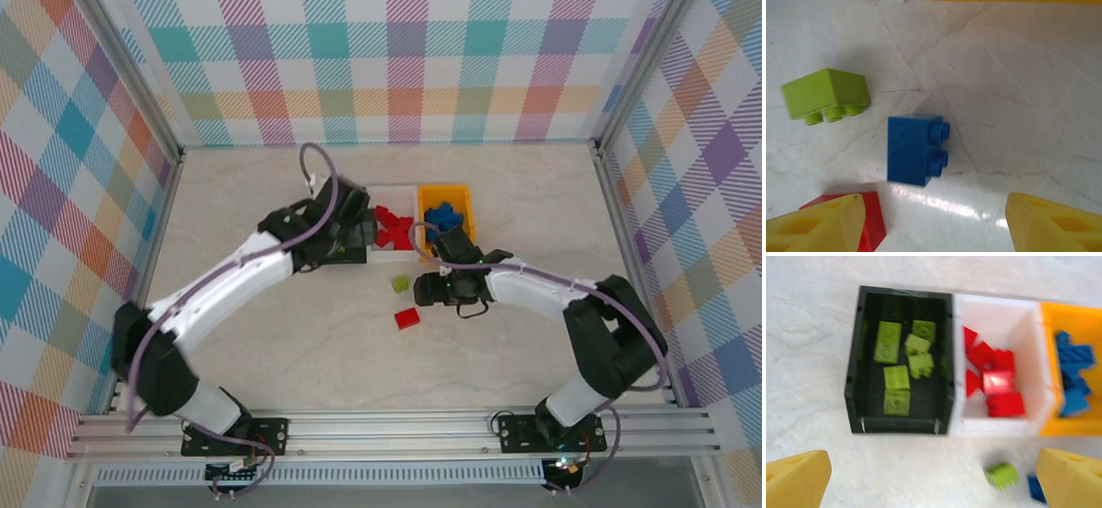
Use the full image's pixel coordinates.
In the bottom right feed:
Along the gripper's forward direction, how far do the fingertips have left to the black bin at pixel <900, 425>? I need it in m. 0.137 metres
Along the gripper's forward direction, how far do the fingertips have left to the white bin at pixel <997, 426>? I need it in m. 0.146 metres
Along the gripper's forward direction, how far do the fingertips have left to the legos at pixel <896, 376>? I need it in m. 0.194 metres
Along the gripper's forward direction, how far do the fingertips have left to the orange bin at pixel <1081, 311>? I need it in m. 0.238 metres
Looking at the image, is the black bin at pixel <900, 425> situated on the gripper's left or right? left
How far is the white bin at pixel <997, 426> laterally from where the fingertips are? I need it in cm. right by 8.5 centimetres
